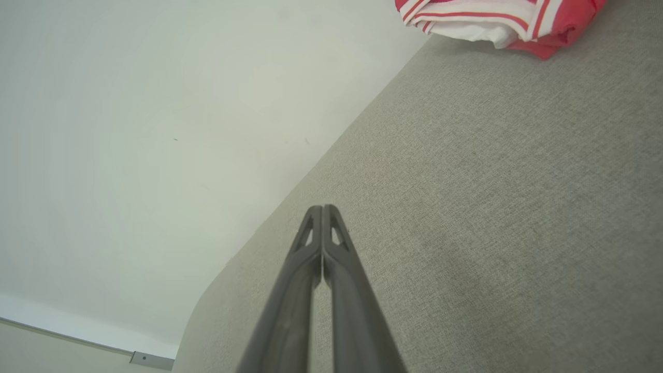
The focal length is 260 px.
<question>What distance is pixel (359,81) from the camera at? No need to be exact.</question>
<answer>21 in</answer>
<question>Tell me how far into the scene pixel (514,347) sits, measured from the camera. No need to be exact.</question>
<answer>5 in</answer>
<question>If you measured from the camera, would pixel (219,128) or pixel (475,123) be closer?</question>
<answer>pixel (475,123)</answer>
<question>pixel (167,94) or pixel (52,211) nearer to camera</question>
<answer>pixel (167,94)</answer>
<question>What's the distance between pixel (359,81) and pixel (219,128)? No need to be exact.</question>
<answer>13 in</answer>
